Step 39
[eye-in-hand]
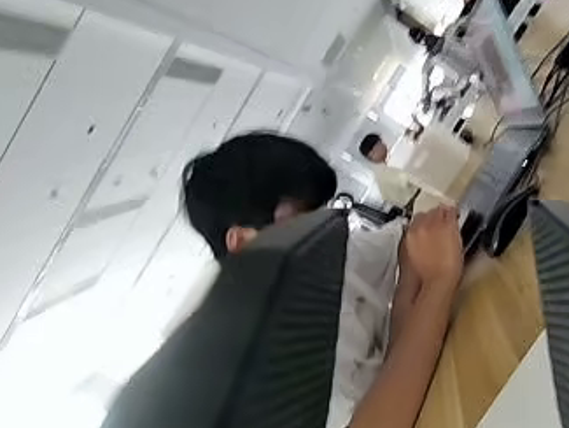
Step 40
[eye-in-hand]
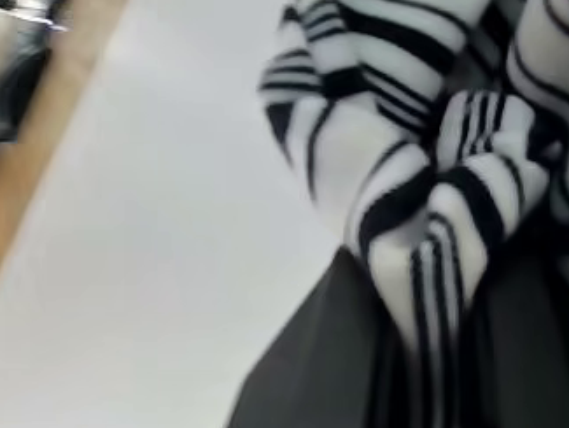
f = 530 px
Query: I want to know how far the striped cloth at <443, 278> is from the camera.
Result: 62 millimetres
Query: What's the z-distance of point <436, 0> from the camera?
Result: 83 millimetres
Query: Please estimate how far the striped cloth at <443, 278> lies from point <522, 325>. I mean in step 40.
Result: 11 millimetres
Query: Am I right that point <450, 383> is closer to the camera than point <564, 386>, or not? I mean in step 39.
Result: Nope
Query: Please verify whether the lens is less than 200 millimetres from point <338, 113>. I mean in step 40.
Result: Yep
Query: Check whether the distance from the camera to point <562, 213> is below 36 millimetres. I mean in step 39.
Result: Nope
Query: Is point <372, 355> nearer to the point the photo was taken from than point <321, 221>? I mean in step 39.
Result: Nope
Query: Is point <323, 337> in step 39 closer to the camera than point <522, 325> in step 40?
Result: Nope
